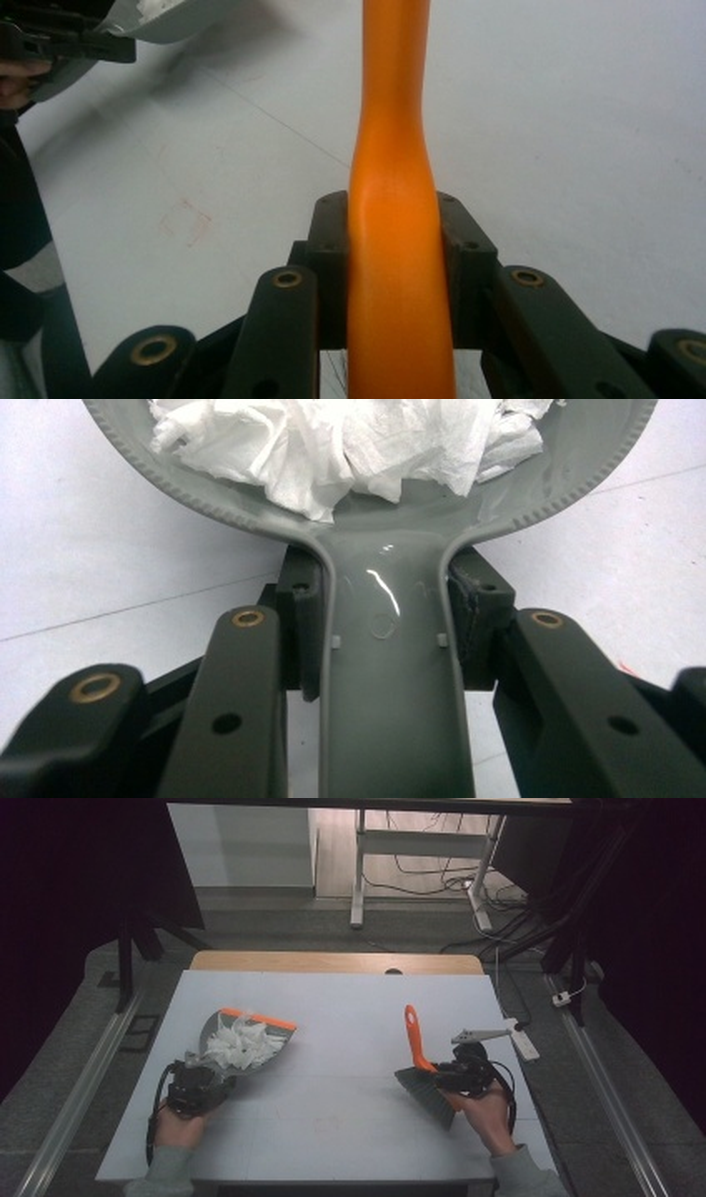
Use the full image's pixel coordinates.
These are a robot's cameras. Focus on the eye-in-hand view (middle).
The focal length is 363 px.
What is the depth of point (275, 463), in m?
0.097
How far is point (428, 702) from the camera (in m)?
0.076
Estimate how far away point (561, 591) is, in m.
0.153
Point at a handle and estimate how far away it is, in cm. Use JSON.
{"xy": [387, 648], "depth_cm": 8.4}
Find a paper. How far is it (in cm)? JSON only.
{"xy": [333, 442], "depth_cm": 9.6}
